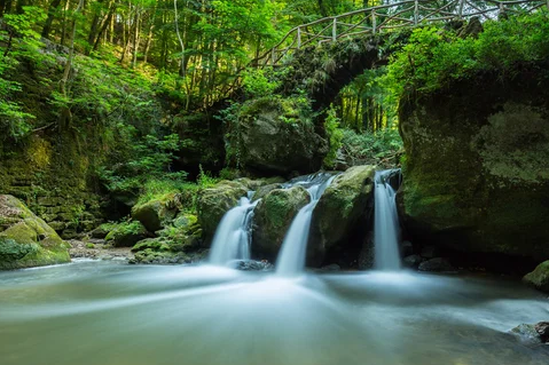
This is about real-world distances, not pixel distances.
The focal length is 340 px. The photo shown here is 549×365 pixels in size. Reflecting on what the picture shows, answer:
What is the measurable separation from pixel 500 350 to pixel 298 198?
452cm

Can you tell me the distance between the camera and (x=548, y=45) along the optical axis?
4779mm

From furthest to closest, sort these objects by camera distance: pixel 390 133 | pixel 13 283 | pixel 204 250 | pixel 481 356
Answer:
1. pixel 390 133
2. pixel 204 250
3. pixel 13 283
4. pixel 481 356

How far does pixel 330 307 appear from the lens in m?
4.06

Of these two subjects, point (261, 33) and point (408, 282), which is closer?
point (408, 282)

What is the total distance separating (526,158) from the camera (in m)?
5.10

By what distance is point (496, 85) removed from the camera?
5.31 metres

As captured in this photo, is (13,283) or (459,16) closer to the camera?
(13,283)

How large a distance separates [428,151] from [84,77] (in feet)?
29.5

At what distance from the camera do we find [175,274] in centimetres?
621

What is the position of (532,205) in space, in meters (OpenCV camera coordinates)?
(4.05, 0.36, 5.08)

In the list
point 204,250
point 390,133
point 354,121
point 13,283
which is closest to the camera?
point 13,283

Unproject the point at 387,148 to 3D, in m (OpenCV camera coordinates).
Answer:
(4.67, -1.41, 13.60)

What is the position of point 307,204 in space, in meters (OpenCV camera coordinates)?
(0.70, 0.44, 6.98)

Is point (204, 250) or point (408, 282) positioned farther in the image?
point (204, 250)

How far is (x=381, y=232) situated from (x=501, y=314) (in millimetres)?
3091

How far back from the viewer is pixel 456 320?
346 centimetres

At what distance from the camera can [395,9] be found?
54.6 ft

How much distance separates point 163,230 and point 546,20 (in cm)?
855

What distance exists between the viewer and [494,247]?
552cm

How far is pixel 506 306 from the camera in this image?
3916 mm

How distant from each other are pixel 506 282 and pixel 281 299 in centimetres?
362

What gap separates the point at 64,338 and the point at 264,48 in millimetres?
13920
